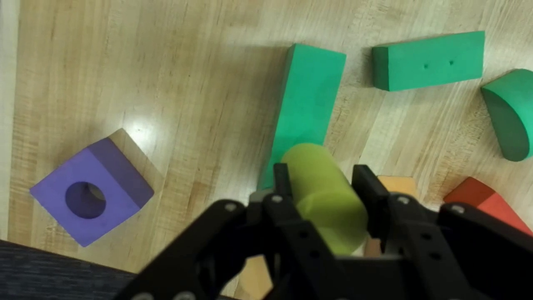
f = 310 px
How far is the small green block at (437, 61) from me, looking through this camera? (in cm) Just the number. 24.6
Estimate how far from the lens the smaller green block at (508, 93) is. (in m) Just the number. 0.264
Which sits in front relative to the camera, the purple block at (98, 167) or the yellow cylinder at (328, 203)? yellow cylinder
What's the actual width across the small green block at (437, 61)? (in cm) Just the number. 3.7
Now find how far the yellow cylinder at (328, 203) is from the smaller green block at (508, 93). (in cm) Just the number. 22.8
